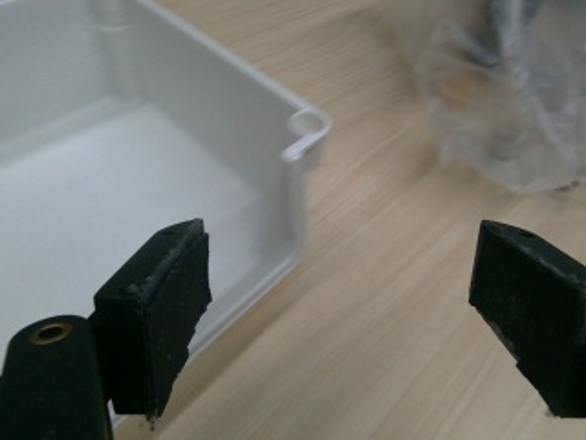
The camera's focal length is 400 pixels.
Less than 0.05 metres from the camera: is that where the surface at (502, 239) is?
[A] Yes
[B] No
B
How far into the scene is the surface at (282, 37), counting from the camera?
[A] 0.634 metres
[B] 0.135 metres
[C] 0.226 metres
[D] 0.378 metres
D
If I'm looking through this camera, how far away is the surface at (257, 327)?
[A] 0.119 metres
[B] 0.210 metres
B
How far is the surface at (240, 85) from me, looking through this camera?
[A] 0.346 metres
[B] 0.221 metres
B
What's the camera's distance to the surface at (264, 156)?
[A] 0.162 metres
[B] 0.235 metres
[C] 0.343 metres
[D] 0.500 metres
B
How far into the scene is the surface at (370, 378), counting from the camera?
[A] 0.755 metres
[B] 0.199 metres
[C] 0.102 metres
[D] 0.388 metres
B
